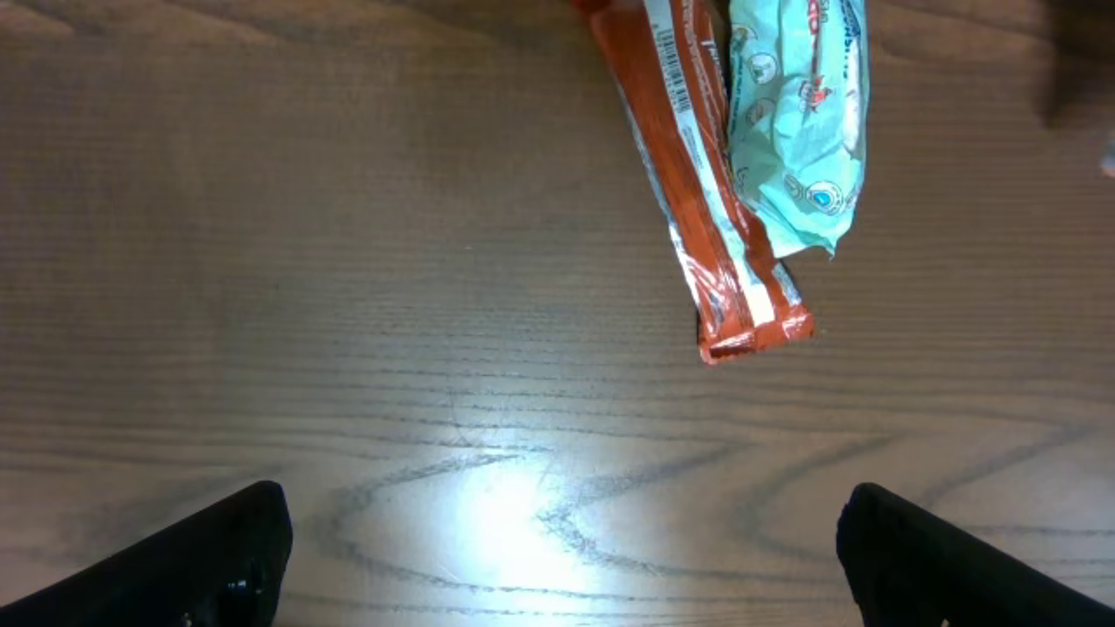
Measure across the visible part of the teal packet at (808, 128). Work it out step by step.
Real size ≈ 4.9 cm
Opposite edges: (729, 128), (864, 128)
Apparent size = 864 - 729 = 135 px
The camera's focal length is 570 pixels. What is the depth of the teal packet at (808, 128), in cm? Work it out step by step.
Distance from the camera = focal length * real size / apparent size = 570 * 4.9 / 135 = 20.7 cm
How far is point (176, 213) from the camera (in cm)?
23.0
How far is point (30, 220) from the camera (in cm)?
22.4
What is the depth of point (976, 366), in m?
0.289
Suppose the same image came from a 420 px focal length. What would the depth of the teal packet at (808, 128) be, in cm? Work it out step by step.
Distance from the camera = focal length * real size / apparent size = 420 * 4.9 / 135 = 15.2 cm
